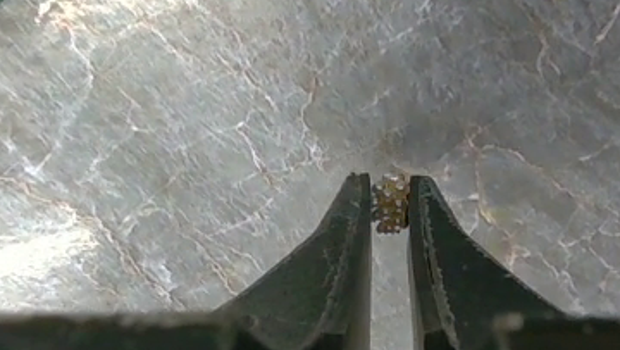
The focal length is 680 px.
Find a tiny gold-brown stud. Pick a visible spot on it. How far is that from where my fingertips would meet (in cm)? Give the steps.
Where the fingertips would meet: at (391, 194), depth: about 14.9 cm
Tiny gold-brown stud: at (390, 207), depth: about 14.7 cm
Ahead = object depth - fingertip depth = 14.7 - 14.9 = -0.2 cm
Right of the fingertips: about 0.0 cm
Down from the fingertips: about 0.3 cm
Total distance = sqrt(ahead^2 + right^2 + down^2) = sqrt((-0.2)^2 + 0.0^2 + 0.3^2) = 0.4 cm
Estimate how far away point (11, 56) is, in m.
0.142
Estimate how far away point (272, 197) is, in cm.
16.4
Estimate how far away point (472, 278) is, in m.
0.093
